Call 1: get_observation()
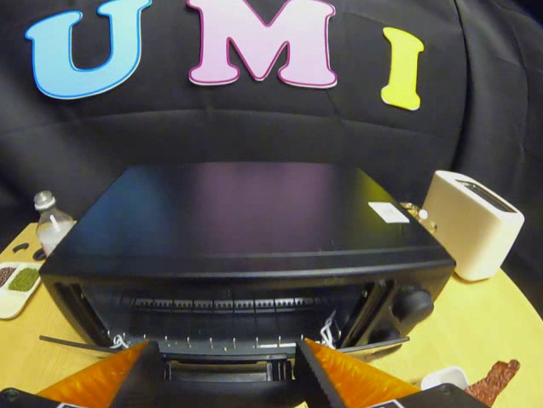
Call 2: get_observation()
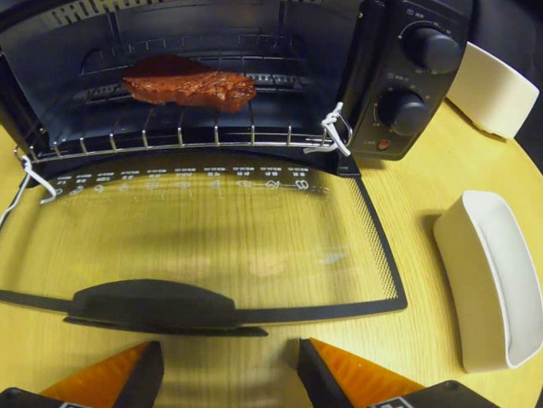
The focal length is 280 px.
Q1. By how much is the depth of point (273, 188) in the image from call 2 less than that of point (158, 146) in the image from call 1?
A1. 42.1cm.

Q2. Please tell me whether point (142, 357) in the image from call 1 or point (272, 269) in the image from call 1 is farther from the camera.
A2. Point (272, 269) in the image from call 1.

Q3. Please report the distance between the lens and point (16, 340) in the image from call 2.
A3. 11.4cm.

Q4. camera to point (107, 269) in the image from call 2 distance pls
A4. 16.1cm.

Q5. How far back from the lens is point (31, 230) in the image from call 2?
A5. 17.0cm.

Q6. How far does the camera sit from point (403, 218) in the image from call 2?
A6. 21.4cm.

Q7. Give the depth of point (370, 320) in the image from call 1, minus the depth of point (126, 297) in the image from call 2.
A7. 6.6cm.

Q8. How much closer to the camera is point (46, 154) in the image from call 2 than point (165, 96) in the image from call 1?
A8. 40.6cm.

